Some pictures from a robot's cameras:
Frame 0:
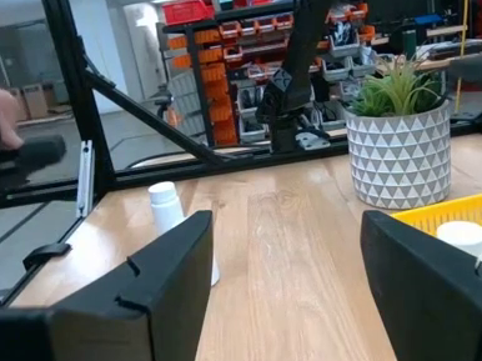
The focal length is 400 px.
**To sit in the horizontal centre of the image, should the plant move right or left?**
Left.

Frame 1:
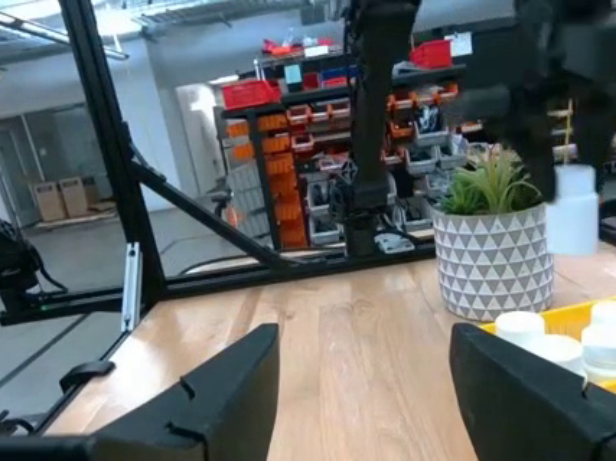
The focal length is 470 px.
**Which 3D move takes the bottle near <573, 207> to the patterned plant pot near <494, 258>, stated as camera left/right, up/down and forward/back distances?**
0.023 m to the left, 0.041 m down, 0.117 m forward.

